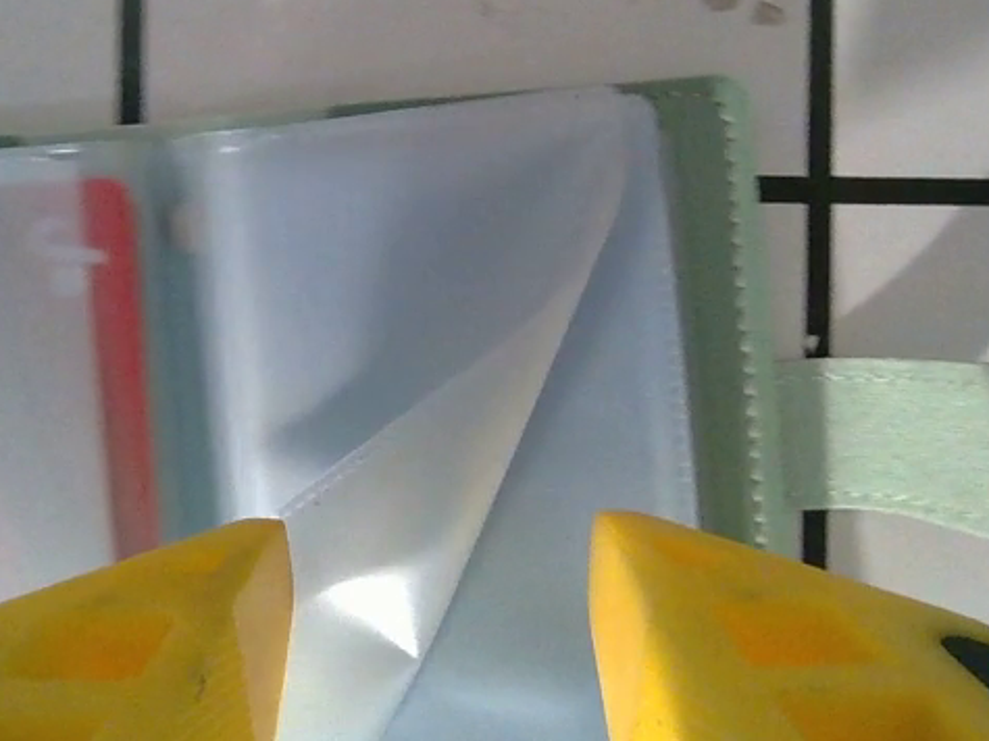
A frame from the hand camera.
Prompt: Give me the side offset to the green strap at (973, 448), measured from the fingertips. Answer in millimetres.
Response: 79 millimetres right

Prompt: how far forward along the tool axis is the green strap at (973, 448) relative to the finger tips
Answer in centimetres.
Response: roughly 2.6 centimetres

